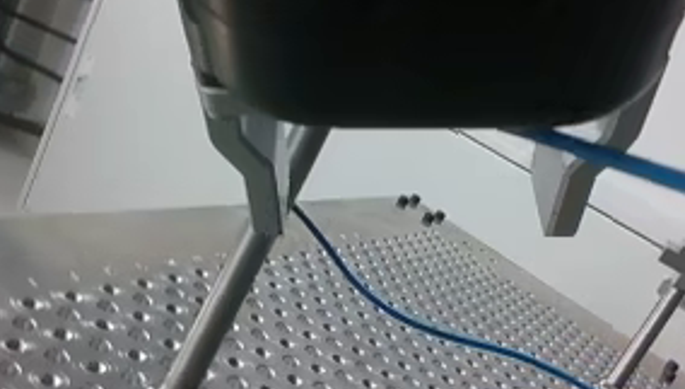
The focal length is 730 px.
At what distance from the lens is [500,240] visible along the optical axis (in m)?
1.161

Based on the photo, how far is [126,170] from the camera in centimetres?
155.6

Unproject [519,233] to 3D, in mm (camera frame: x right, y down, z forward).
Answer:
(278, 61, 1144)

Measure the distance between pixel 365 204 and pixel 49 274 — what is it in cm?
35.2

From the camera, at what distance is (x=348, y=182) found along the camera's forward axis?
1.292 m

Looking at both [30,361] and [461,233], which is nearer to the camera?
[30,361]

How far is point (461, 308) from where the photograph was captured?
1.678ft

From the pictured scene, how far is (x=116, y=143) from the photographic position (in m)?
1.566

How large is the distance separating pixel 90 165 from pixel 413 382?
4.489 ft

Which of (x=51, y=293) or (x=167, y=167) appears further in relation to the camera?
(x=167, y=167)

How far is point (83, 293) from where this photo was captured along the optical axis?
0.312 m

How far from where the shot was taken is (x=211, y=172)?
1443mm

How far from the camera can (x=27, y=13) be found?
1.929 metres

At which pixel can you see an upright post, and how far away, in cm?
[208, 334], 25.3 cm

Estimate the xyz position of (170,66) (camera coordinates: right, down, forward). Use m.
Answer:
(-0.347, -0.258, 1.482)

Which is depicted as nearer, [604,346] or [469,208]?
[604,346]

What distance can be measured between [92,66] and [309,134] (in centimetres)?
148.4

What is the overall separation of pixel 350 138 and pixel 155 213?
879 millimetres

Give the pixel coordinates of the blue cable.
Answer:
(445,334)
